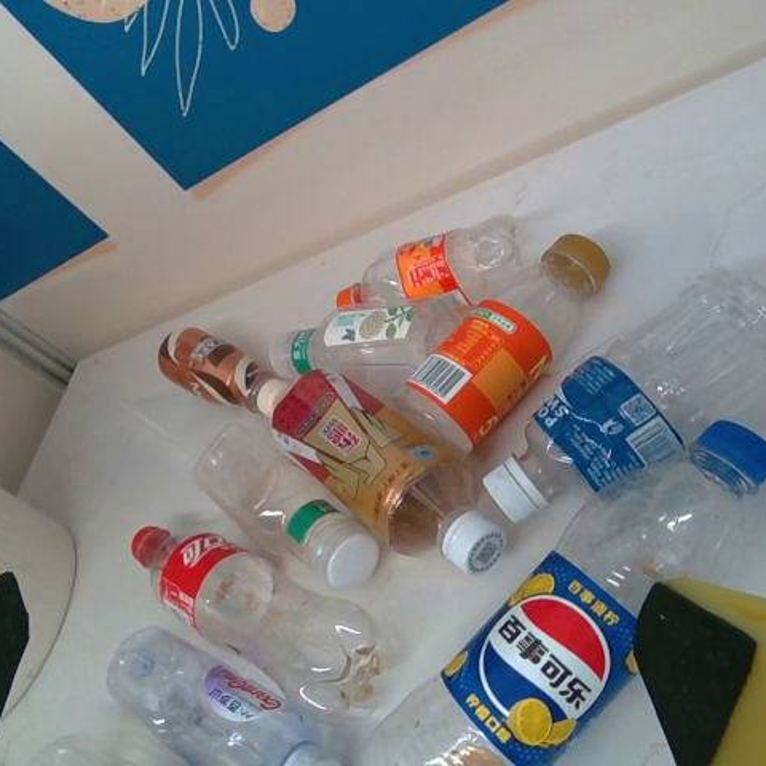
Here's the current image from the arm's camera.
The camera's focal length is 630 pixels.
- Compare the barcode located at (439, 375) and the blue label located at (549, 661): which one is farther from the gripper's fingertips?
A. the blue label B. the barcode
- B
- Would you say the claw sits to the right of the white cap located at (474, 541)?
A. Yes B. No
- B
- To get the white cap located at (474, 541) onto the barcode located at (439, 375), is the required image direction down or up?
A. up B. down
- A
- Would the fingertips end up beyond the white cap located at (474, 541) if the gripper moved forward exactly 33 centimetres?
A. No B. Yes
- B
